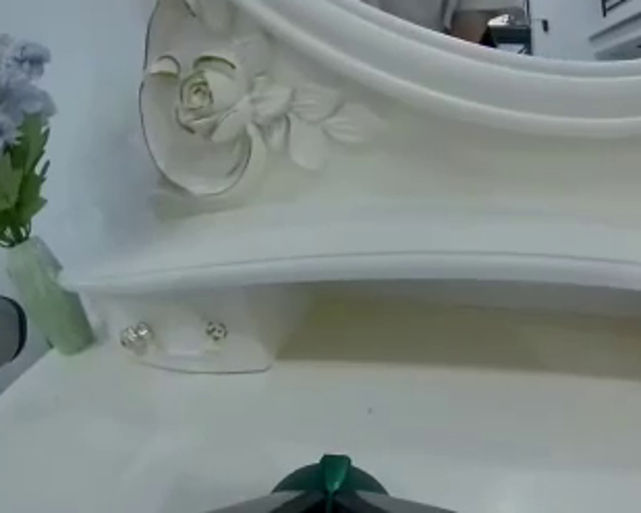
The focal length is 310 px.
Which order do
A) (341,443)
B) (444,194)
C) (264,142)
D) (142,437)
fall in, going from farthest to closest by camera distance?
1. (264,142)
2. (444,194)
3. (142,437)
4. (341,443)

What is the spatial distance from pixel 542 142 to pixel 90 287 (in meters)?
0.324

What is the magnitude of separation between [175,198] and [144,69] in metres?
0.124

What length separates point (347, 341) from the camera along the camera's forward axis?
22.6 centimetres

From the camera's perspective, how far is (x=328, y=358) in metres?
0.212

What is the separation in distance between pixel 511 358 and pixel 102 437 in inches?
11.32

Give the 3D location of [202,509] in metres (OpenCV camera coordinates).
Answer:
(-0.061, 0.120, 0.117)

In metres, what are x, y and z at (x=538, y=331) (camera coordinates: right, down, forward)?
(0.163, 0.049, 0.199)

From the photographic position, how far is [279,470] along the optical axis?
0.440ft

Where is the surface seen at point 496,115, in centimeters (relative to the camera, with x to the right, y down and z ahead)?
(11.0, -9.6, 18.6)

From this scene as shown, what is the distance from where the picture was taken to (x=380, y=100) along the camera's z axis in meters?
0.215

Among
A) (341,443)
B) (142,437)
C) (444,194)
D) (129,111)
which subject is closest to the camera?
(341,443)

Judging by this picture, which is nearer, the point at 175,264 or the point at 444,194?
the point at 175,264

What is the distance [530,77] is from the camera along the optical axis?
6.60 inches

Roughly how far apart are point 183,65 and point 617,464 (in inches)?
15.86

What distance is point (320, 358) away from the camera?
21.3 centimetres

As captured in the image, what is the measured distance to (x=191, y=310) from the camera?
0.192 m

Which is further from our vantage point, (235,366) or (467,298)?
(467,298)

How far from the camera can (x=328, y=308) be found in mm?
269

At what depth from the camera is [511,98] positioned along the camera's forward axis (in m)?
0.177

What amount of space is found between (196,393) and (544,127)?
29.4 cm

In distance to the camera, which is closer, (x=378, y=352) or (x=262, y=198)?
(x=378, y=352)

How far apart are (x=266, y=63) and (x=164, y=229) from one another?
165 millimetres
